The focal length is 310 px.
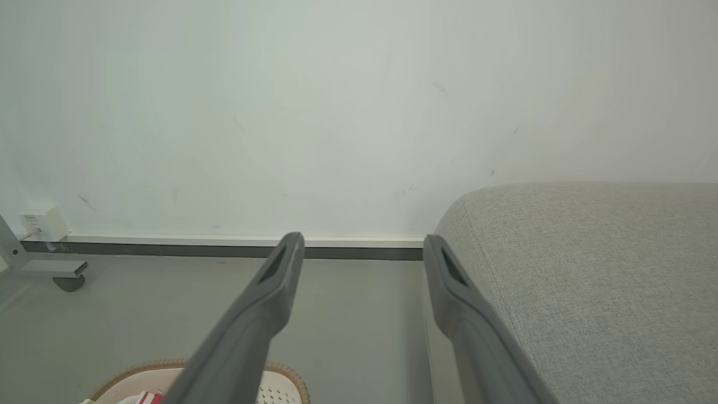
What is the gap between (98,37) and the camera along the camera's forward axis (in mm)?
609

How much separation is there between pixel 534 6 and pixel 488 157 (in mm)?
281

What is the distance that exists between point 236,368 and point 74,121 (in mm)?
923

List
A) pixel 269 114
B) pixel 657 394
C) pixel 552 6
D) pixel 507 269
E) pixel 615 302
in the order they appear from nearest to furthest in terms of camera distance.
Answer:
pixel 657 394, pixel 615 302, pixel 507 269, pixel 552 6, pixel 269 114

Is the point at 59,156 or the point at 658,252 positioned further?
the point at 59,156

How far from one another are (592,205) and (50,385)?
960 mm

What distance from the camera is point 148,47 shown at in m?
0.61

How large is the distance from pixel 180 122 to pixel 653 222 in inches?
32.47

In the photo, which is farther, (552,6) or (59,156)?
(59,156)

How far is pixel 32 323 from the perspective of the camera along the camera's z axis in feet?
2.18

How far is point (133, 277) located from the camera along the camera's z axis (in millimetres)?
793

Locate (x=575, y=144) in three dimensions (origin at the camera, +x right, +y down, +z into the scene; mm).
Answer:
(462, -124, 631)

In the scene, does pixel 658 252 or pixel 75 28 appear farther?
pixel 75 28

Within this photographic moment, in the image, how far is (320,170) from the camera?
2.332ft

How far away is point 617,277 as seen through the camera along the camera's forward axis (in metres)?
0.24

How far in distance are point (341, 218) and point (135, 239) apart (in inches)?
23.17

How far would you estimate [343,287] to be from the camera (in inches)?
29.14

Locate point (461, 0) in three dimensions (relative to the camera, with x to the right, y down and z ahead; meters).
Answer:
(0.178, -0.350, 0.535)

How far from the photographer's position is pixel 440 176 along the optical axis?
69.3 centimetres

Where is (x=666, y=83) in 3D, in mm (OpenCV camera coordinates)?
(600, -234, 556)

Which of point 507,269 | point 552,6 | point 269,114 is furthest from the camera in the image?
point 269,114

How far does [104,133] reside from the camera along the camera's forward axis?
27.85 inches

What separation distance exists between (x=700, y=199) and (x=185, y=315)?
916mm
